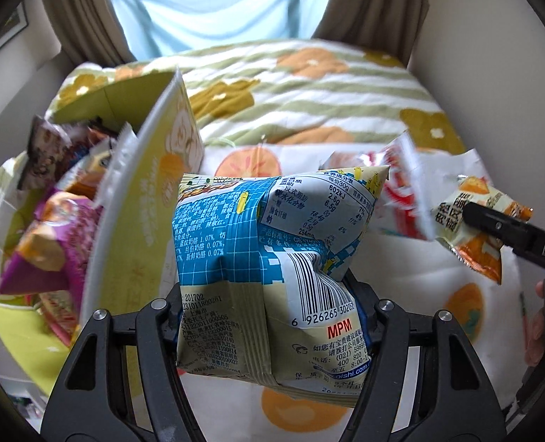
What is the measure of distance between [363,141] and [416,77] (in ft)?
2.686

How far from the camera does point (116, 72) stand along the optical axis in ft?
2.450

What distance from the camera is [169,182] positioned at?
18.0 cm

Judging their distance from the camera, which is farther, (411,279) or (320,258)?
(411,279)

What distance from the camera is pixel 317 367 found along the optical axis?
63 mm

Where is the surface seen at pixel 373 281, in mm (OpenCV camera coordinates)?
(117, 72, 228)

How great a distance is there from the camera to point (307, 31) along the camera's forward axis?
0.892 metres

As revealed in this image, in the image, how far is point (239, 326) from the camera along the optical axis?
6.9 centimetres

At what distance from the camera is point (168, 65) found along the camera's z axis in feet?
2.412

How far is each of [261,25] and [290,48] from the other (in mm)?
383

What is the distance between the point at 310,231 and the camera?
0.080 metres

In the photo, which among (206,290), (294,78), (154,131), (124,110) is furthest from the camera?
(294,78)

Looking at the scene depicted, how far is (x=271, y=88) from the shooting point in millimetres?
639

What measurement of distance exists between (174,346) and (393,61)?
1262 mm

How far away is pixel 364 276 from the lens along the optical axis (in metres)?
0.230

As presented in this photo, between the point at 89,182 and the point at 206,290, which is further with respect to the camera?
the point at 89,182

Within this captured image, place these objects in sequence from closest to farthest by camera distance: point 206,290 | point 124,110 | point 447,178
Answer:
point 206,290 < point 124,110 < point 447,178

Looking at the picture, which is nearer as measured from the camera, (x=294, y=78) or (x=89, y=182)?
(x=89, y=182)

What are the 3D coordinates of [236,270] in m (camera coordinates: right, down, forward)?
(-0.011, 0.016, 0.067)

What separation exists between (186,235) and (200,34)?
4.700 ft

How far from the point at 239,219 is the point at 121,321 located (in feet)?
0.222

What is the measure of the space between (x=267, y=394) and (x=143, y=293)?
0.158m

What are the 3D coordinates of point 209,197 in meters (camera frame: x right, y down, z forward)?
(-0.024, -0.009, 0.081)
